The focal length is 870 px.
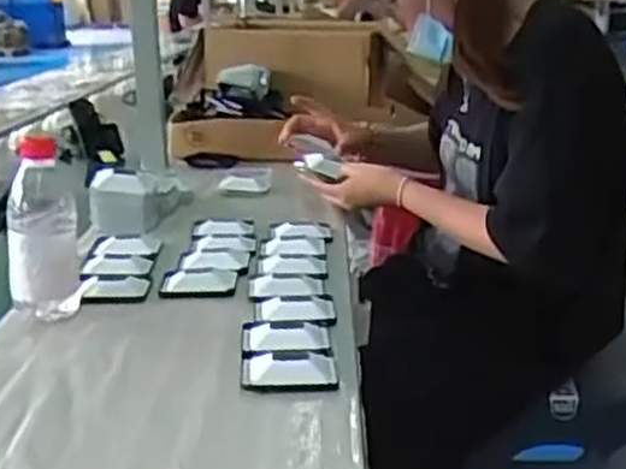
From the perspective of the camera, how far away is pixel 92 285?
932 millimetres

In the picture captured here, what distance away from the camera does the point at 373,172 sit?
47.84 inches

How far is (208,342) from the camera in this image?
801 millimetres

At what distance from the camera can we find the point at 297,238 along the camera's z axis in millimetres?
1080

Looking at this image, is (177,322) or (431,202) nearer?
(177,322)

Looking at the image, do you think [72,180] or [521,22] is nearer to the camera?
[521,22]

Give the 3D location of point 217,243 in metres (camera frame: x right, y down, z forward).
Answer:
(-0.115, 0.011, 1.050)

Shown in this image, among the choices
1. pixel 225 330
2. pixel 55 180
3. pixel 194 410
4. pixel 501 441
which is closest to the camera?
pixel 194 410

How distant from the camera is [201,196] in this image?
134.9 cm

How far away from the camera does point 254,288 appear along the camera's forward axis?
93.7cm

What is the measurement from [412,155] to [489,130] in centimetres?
30.0

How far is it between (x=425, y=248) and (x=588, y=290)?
0.26m

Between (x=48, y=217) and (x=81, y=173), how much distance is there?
2.915ft

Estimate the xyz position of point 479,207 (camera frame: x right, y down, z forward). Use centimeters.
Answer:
(23.1, -3.8, 119.2)

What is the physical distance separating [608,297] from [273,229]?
22.29 inches

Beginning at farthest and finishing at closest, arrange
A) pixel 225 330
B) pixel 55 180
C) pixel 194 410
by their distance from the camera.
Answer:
1. pixel 55 180
2. pixel 225 330
3. pixel 194 410

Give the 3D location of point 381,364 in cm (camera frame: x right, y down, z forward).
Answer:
(9.7, 18.6, 123.4)

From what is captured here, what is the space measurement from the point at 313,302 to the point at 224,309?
0.297 feet

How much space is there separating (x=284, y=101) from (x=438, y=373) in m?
0.72

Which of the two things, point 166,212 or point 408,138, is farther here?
point 408,138

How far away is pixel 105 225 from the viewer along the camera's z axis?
1.17 m

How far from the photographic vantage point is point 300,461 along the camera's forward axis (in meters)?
0.62

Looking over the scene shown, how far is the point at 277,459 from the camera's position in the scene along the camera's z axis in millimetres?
624
